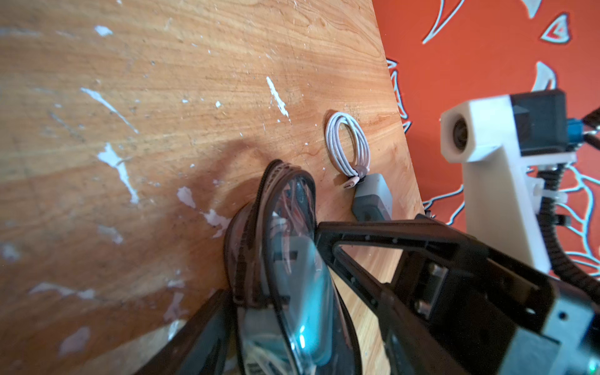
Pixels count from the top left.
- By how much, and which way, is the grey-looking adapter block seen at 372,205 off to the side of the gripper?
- right 64 mm
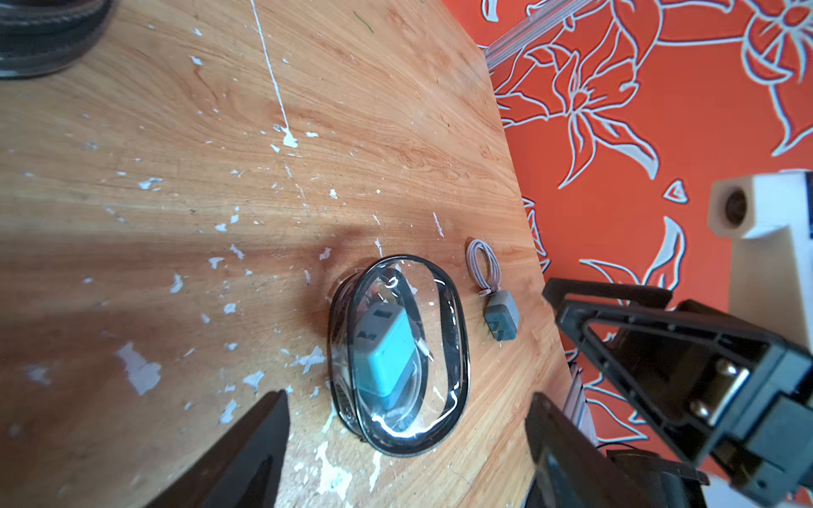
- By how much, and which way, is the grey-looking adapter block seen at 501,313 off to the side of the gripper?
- right 106 mm
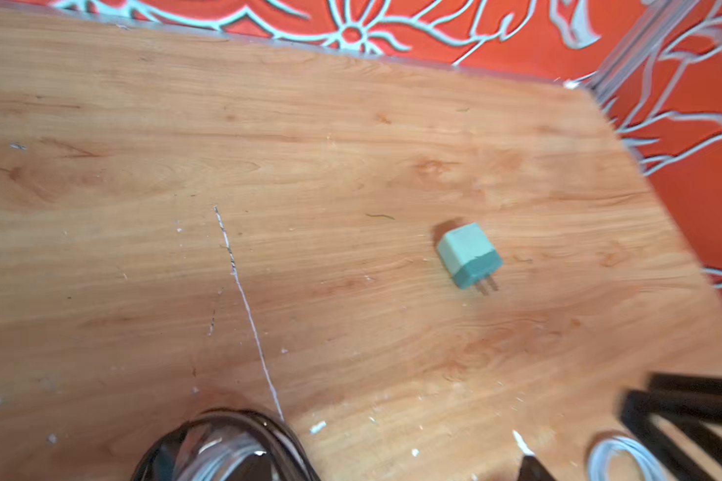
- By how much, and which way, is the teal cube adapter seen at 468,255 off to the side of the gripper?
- right 61 mm
